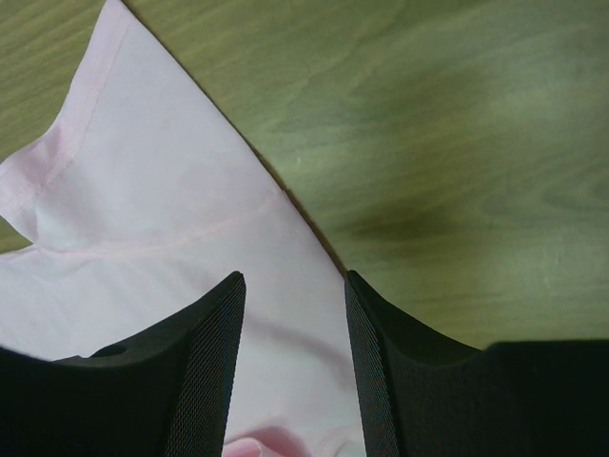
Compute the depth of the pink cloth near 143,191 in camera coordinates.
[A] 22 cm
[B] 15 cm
A
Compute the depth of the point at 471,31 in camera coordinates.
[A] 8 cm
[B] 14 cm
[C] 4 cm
B
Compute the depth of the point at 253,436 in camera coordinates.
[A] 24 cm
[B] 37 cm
A
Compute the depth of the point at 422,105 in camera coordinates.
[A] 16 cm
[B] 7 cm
A
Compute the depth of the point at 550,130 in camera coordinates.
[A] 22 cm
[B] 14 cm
B
